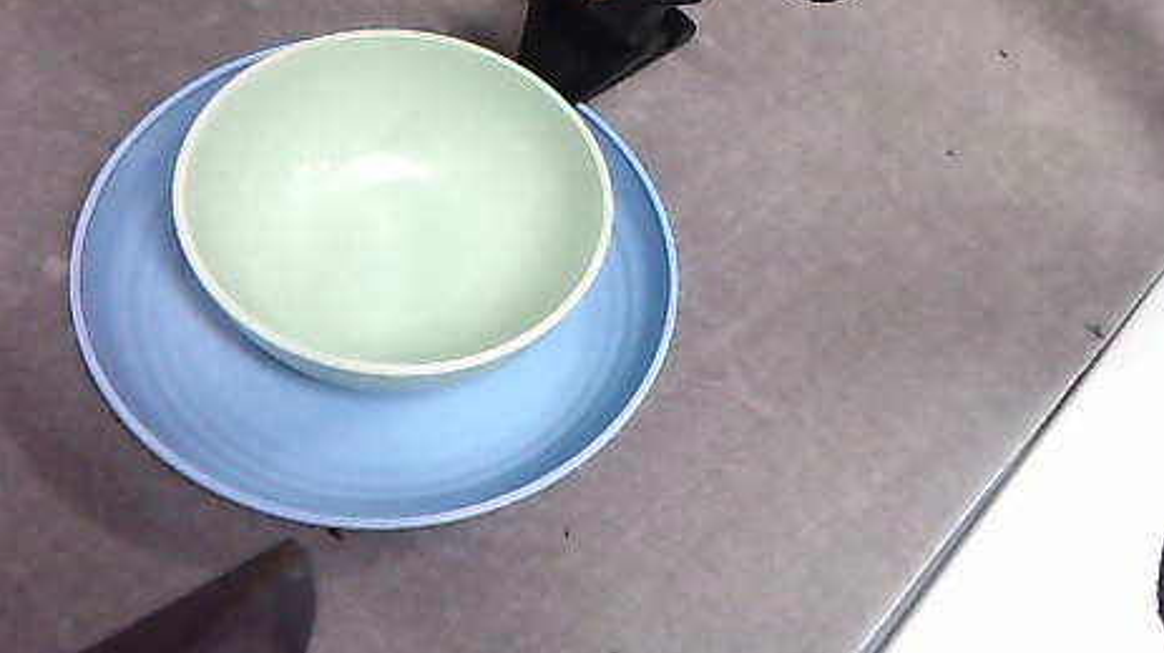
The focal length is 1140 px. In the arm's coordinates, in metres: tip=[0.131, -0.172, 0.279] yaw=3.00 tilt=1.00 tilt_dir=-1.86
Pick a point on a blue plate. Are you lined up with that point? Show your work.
Blue plate: pixel (300, 448)
Spot straight below the gripper: below the image
Error right in the image: about -0.093 m
Error up in the image: about 0.129 m
Image right, in the arm's axes = (cos(yaw), sin(yaw)) = (cos(3.00), sin(3.00)) = (-0.990, 0.141)
Image up, in the arm's axes = (-sin(yaw), cos(yaw)) = (-0.141, -0.990)
Move = error right * image right + error up * image up = -0.093 * (-0.990, 0.141) + 0.129 * (-0.141, -0.990) = (0.074, -0.141) m
Goal = tip + move = (0.131, -0.172) + (0.074, -0.141) = (0.205, -0.313) m
Distance to move = sqrt(0.074^2 + (-0.141)^2) = 0.159 m
Lined up (within 0.02 m)? 0.159 >= 0.02, so no
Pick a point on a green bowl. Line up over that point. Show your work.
Green bowl: pixel (395, 204)
Spot straight below the gripper: below the image
Error right in the image: about -0.080 m
Error up in the image: about 0.228 m
Image right, in the arm's axes = (cos(yaw), sin(yaw)) = (cos(3.00), sin(3.00)) = (-0.990, 0.141)
Image up, in the arm's axes = (-sin(yaw), cos(yaw)) = (-0.141, -0.990)
Move = error right * image right + error up * image up = -0.080 * (-0.990, 0.141) + 0.228 * (-0.141, -0.990) = (0.047, -0.237) m
Goal = tip + move = (0.131, -0.172) + (0.047, -0.237) = (0.178, -0.409) m
Distance to move = sqrt(0.047^2 + (-0.237)^2) = 0.242 m
Already lined up (within 0.02 m)? 0.242 >= 0.02, so no
